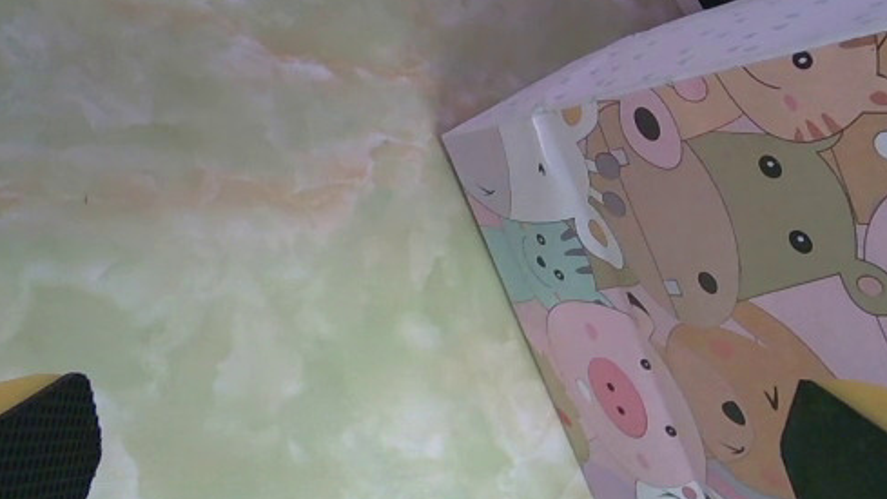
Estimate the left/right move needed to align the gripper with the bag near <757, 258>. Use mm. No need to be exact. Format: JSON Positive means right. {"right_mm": 74}
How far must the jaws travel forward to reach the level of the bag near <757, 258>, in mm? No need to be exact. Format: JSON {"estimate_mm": 65}
